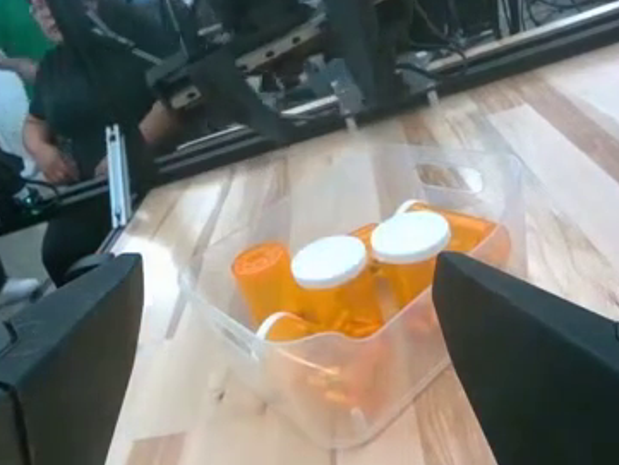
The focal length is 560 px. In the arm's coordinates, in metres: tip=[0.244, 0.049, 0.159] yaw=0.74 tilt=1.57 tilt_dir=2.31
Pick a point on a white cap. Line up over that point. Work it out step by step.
White cap: at (331, 259)
Spot straight below the gripper: below the picture
Offset right in the picture ≈ 0.008 m
Offset up in the picture ≈ 0.188 m
Picture right, in the arm's axes = (cos(yaw), sin(yaw)) = (cos(0.74), sin(0.74)) = (0.738, 0.674)
Picture up, in the arm's axes = (-sin(yaw), cos(yaw)) = (-0.674, 0.738)
Move = offset right * picture right + offset up * picture up = 0.008 * (0.738, 0.674) + 0.188 * (-0.674, 0.738) = (-0.121, 0.144) m
Goal = tip + move = (0.244, 0.049) + (-0.121, 0.144) = (0.123, 0.193) m
Length of the move = sqrt((-0.121)^2 + 0.144^2) = 0.188 m
Lined up already (within 0.02 m)? 0.188 >= 0.02, so no
